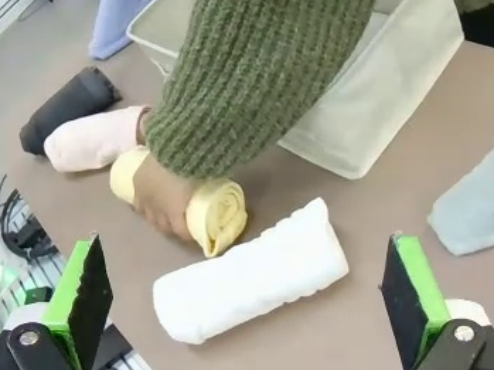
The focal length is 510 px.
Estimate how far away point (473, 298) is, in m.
0.452
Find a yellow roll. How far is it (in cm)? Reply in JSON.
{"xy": [217, 214], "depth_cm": 59.0}
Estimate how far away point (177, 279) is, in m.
0.538
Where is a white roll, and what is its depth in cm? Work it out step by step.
Position in the image: (249, 289)
Edges: (234, 246), (267, 312)
Size in pixels = sqrt((267 - 234)^2 + (312 - 246)^2) = 74 px
Physical size: about 8.0 cm
Depth = focal length * physical size / size in pixels = 510 * 8.0 / 74 = 55.1 cm
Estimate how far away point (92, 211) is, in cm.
79.2
